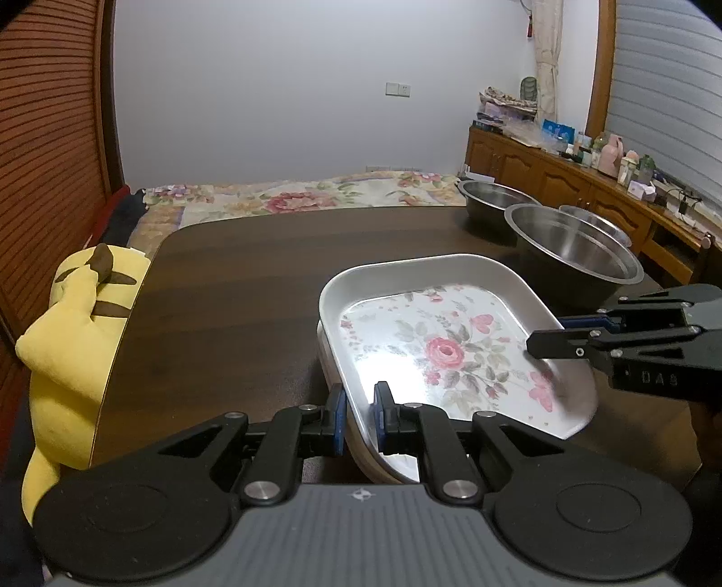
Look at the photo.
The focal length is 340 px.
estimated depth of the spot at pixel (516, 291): 224mm
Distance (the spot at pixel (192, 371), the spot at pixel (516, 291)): 238mm
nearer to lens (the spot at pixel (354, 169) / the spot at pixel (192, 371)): The spot at pixel (192, 371)
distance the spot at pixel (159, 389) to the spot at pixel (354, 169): 2187mm
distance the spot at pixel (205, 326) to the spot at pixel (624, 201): 1607mm
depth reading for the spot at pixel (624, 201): 1092mm
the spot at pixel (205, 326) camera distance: 250mm
